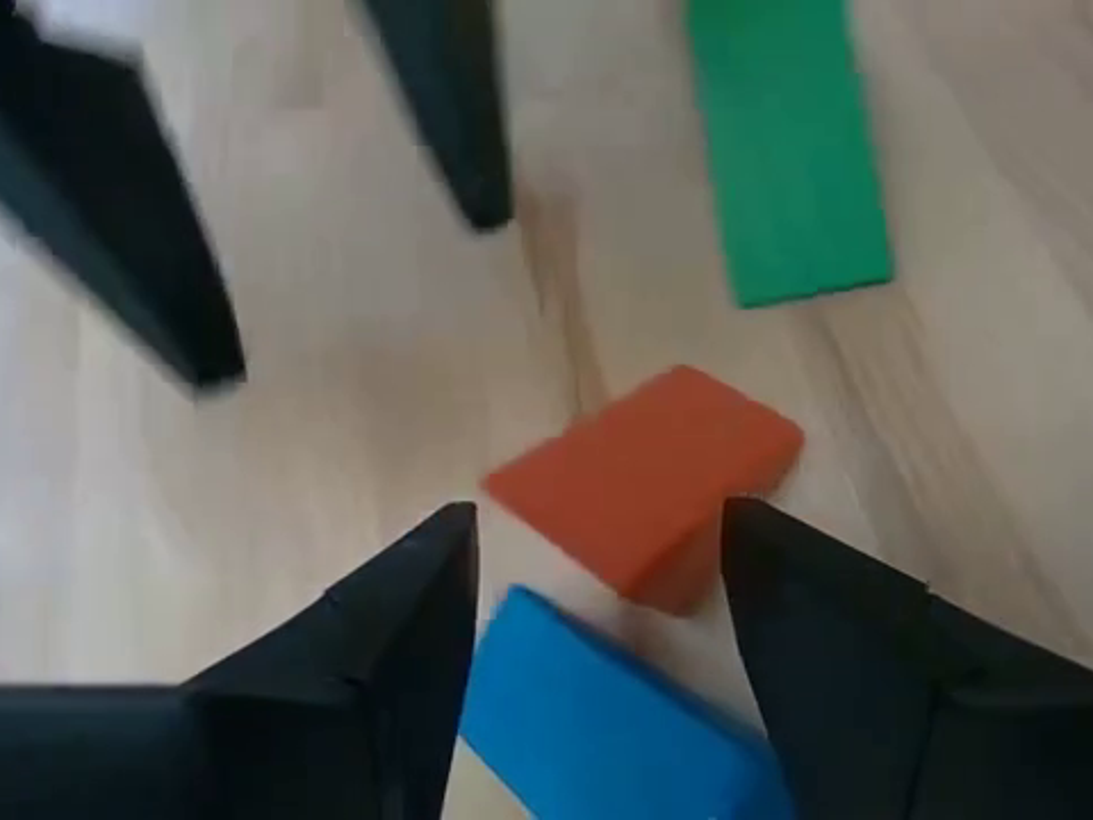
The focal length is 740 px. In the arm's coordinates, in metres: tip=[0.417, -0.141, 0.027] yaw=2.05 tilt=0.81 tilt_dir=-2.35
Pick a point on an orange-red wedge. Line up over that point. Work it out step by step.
Orange-red wedge: pixel (652, 484)
Going straight down, the gripper lands at: (608, 554)
Error right in the image ~ 0.006 m
Error up in the image ~ 0.014 m
Image right, in the arm's axes = (cos(yaw), sin(yaw)) = (cos(2.05), sin(2.05)) = (-0.461, 0.887)
Image up, in the arm's axes = (-sin(yaw), cos(yaw)) = (-0.887, -0.461)
Move = error right * image right + error up * image up = 0.006 * (-0.461, 0.887) + 0.014 * (-0.887, -0.461) = (-0.015, -0.001) m
New position = tip + move = (0.417, -0.141) + (-0.015, -0.001) = (0.402, -0.142) m
Length of the move = sqrt((-0.015)**2 + (-0.001)**2) = 0.015 m
Lined up before the move (within 0.02 m)? 0.015 < 0.02, so yes
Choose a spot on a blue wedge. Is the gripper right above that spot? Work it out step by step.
Blue wedge: pixel (593, 718)
Going straight down, the gripper lands at: (608, 554)
Error right in the image ~ -0.006 m
Error up in the image ~ -0.024 m
Image right, in the arm's axes = (cos(yaw), sin(yaw)) = (cos(2.05), sin(2.05)) = (-0.461, 0.887)
Image up, in the arm's axes = (-sin(yaw), cos(yaw)) = (-0.887, -0.461)
Move = error right * image right + error up * image up = -0.006 * (-0.461, 0.887) + (-0.024) * (-0.887, -0.461) = (0.024, 0.006) m
New position = tip + move = (0.417, -0.141) + (0.024, 0.006) = (0.441, -0.135) m
Length of the move = sqrt(0.024**2 + 0.006**2) = 0.025 m
Lined up (within 0.02 m)? 0.025 >= 0.02, so no
